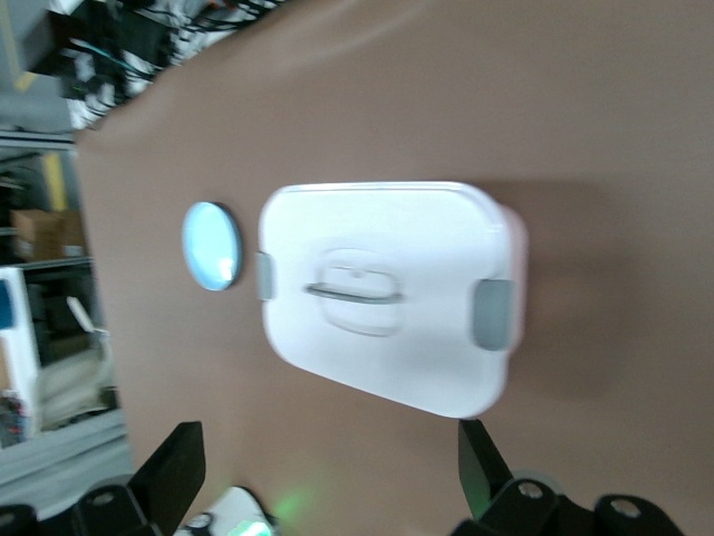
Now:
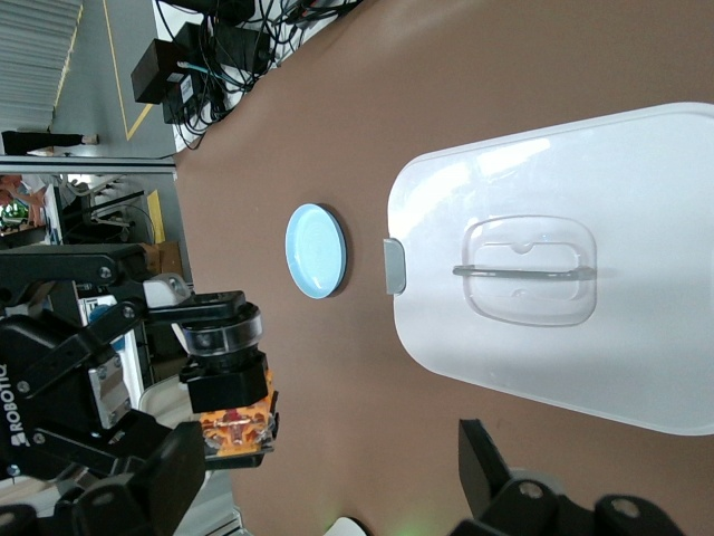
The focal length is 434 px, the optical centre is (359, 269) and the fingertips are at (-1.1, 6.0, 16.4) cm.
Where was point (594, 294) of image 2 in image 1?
[403, 314]
